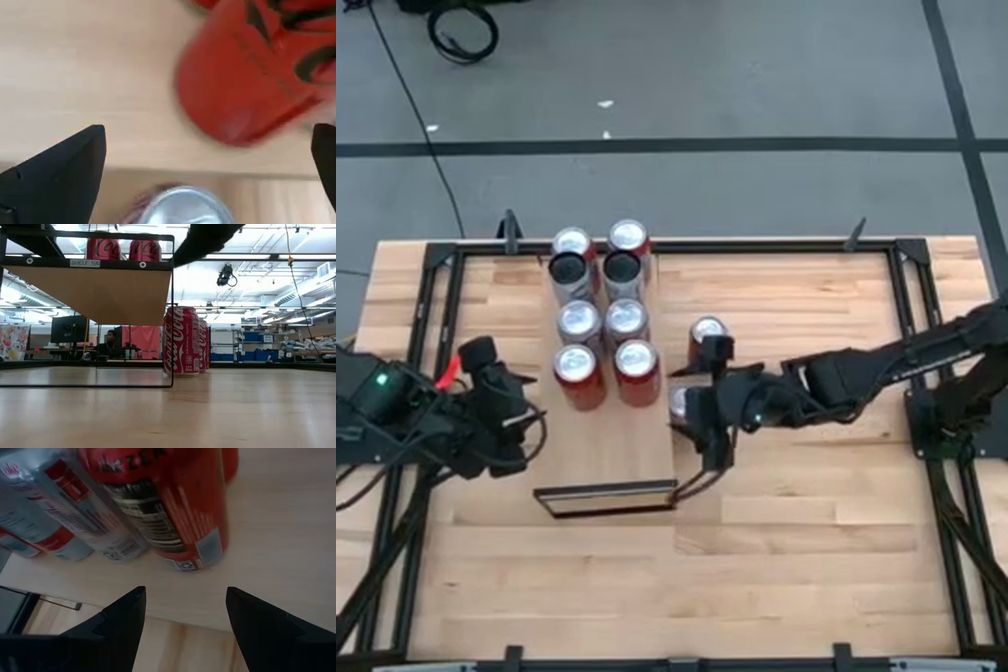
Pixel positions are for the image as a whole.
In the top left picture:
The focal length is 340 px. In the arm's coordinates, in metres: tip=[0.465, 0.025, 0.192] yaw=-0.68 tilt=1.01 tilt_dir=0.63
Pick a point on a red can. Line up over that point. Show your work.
Red can: at (322, 11)
Going straight down, the gripper lands at: (157, 182)
Offset right in the picture ~ 0.021 m
Offset up in the picture ~ 0.030 m
Picture right, in the arm's axes = (cos(yaw), sin(yaw)) = (cos(-0.68), sin(-0.68)) = (0.778, -0.629)
Picture up, in the arm's axes = (-sin(yaw), cos(yaw)) = (0.629, 0.778)
Move = offset right * picture right + offset up * picture up = 0.021 * (0.778, -0.629) + 0.030 * (0.629, 0.778) = (0.035, 0.010) m
Target = tip + move = (0.465, 0.025) + (0.035, 0.010) = (0.500, 0.035) m
Distance to move = sqrt(0.035**2 + 0.010**2) = 0.036 m
Lined up to begin with (within 0.02 m)? 0.036 >= 0.02, so no
